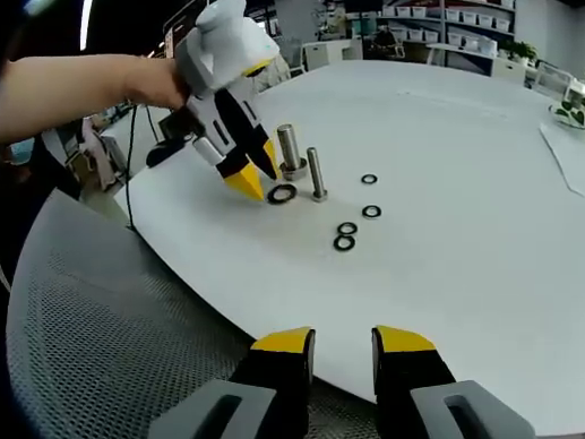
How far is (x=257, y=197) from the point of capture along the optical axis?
0.858ft

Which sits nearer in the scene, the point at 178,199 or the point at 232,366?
the point at 232,366

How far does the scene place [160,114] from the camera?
1.815m

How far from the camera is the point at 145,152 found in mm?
1751

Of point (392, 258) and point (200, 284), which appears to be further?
point (200, 284)

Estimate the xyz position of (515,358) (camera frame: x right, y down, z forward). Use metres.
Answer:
(0.152, 0.100, 0.090)

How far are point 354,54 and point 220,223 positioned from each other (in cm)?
383.0

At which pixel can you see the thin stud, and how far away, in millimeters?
[317, 174], 244 millimeters

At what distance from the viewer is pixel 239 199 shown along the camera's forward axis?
303mm

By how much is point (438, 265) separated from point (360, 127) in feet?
0.942

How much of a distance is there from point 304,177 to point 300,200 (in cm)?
4.7

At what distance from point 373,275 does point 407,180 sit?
13.5 centimetres

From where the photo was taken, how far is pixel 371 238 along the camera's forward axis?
0.208 metres

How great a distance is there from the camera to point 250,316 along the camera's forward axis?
0.182 m

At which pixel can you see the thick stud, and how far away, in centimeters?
(289,152), 28.6 centimeters

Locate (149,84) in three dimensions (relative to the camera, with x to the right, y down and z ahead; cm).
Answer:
(-14.0, -12.5, 17.0)

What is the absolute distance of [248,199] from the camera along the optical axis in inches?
11.72

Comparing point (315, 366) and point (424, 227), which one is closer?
point (315, 366)

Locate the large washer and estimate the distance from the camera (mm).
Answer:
(284, 194), 287 mm

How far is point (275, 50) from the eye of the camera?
174mm

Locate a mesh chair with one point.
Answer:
(126,347)
